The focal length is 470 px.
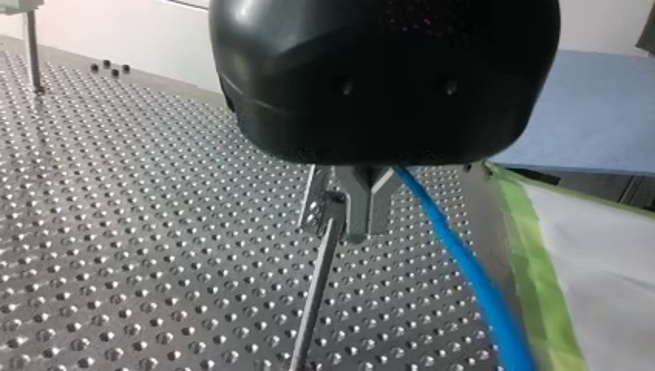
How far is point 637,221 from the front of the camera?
0.609 metres

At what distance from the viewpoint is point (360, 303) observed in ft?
1.121

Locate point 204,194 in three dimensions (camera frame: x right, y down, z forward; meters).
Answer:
(-0.117, -0.006, 0.429)

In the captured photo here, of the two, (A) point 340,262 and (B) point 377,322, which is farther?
(A) point 340,262

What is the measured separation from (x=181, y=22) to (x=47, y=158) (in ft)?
2.498

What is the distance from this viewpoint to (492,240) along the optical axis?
0.472 meters

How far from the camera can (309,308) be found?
0.809 ft

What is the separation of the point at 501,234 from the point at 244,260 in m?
0.274

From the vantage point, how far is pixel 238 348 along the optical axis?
28.1cm

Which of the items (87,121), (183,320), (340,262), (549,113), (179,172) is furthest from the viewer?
(549,113)

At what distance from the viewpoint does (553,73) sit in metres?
0.906

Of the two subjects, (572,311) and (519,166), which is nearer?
(572,311)

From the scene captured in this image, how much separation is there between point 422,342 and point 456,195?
262mm

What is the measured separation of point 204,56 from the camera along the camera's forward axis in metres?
1.116

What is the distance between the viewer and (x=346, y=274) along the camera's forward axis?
1.211 feet

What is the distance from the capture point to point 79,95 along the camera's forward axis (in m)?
0.565

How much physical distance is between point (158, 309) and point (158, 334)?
0.020m

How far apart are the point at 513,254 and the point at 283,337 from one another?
0.863 ft

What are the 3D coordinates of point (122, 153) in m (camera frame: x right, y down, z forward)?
(-0.206, -0.045, 0.462)

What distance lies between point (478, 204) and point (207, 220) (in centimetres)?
30.9

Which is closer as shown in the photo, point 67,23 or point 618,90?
point 618,90

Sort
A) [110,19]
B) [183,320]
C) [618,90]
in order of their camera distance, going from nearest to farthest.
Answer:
[183,320] < [618,90] < [110,19]

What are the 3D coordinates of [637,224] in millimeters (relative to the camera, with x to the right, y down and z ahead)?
(390, 32, 603)
